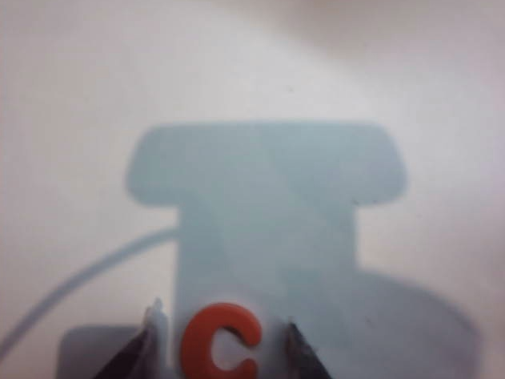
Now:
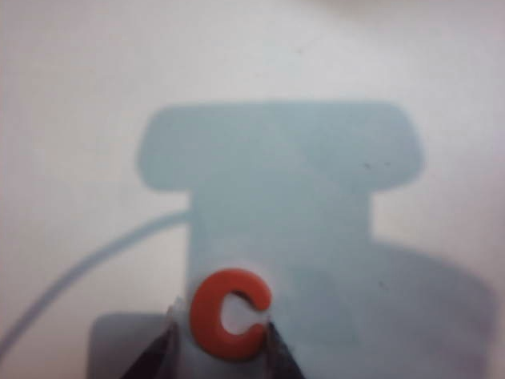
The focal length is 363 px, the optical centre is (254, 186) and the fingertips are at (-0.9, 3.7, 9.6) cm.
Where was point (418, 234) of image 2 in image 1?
[402, 265]
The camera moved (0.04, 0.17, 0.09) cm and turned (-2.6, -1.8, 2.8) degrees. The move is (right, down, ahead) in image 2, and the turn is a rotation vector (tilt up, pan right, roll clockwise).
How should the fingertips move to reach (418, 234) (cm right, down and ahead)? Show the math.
In image 1: (402, 265)
Lens distortion: small
Corrected for the turn = (402, 265) rotated by (2.6, 1.8, -2.8) degrees = (417, 241)
Shift in y = 241 - 234 = 7 px, too small to triangulate
Depth by eye ≈ 9.8 cm
Right of the camera = (x - centre x) * depth / focal length = (418 - 254) * 9.8 / 363 = 4.4 cm
Down from the camera = (y - centre y) * depth / focal length = (234 - 186) * 9.8 / 363 = 1.3 cm
From the fingertips = (right, down, depth) - fingertips = (4.4, 1.3, 9.8) - (-0.9, 3.7, 9.6) = (5.3, -2.4, 0.2) cm
Between the fingers? no
